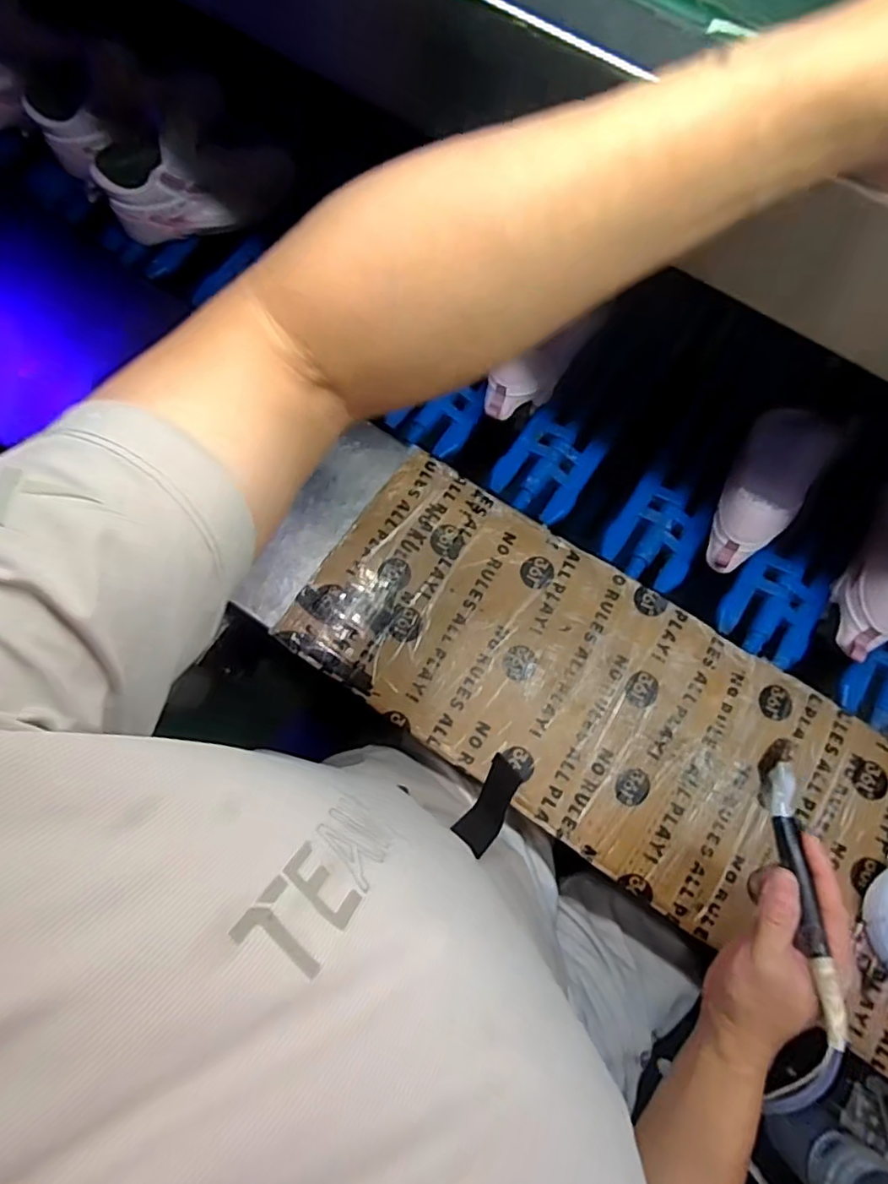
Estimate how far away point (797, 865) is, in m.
0.394
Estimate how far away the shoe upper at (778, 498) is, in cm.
59.0
